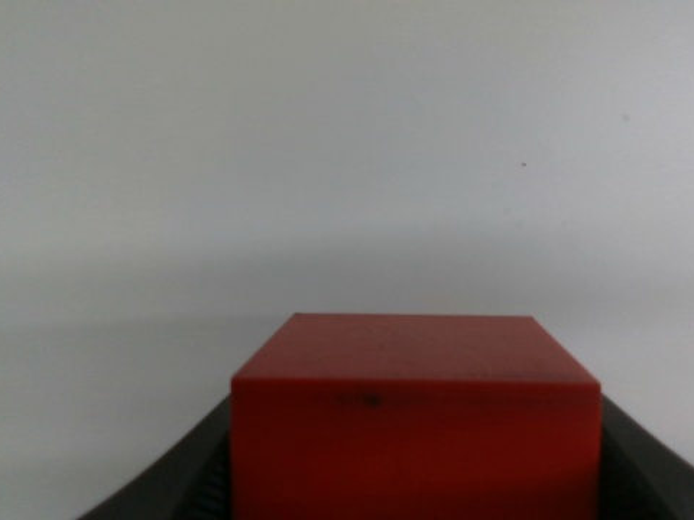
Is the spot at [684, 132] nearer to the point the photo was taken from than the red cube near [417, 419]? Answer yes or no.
no
